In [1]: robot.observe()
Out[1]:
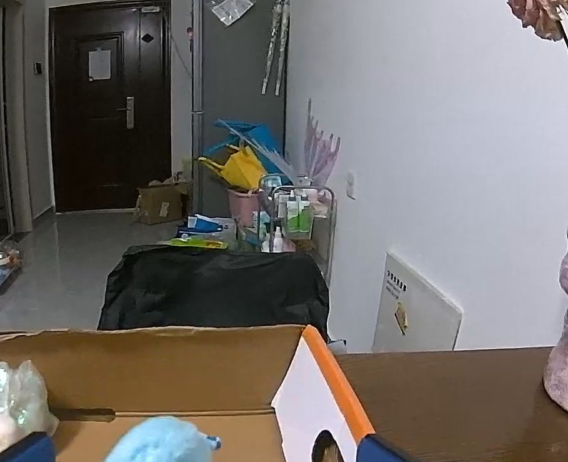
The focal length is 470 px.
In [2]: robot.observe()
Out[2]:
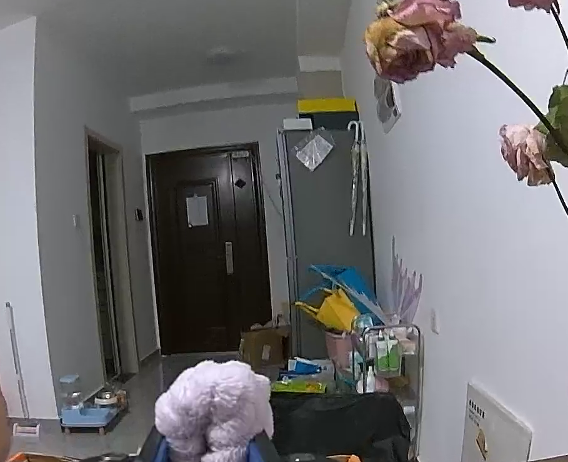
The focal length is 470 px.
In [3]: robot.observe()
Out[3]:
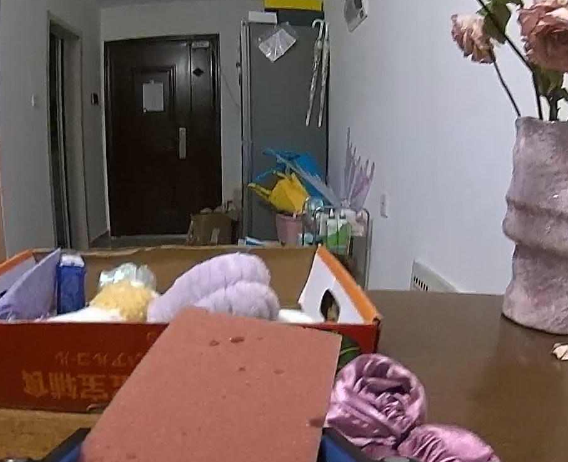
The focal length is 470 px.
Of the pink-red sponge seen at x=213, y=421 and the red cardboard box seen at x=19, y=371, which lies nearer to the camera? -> The pink-red sponge.
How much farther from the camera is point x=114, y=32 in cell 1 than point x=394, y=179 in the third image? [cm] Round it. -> 223 cm.
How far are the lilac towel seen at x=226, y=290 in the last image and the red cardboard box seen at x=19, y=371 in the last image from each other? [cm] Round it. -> Approx. 15 cm.
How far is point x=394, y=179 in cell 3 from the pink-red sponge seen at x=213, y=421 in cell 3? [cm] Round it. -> Approx. 170 cm.
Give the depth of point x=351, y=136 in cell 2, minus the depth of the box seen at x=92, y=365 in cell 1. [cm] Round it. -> 266 cm.
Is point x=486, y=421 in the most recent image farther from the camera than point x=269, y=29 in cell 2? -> No.
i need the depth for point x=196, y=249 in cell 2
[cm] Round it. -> Approx. 467 cm.
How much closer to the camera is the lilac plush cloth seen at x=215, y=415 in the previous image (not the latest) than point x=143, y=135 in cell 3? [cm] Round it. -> 444 cm.
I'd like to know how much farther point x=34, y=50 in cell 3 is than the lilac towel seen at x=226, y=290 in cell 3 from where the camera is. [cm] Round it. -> Approx. 250 cm.
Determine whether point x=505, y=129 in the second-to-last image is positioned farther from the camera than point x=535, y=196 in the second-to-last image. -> No.
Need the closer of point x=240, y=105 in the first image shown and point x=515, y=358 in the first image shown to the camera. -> Point x=515, y=358 in the first image shown.
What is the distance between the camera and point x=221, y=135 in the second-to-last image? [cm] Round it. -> Approx. 468 cm.
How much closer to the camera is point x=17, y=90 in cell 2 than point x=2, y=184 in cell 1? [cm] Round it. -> 60 cm.
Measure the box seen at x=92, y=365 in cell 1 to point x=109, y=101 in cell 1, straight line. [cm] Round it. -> Approx. 437 cm.
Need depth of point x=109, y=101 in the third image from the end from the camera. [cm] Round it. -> Approx. 414 cm.
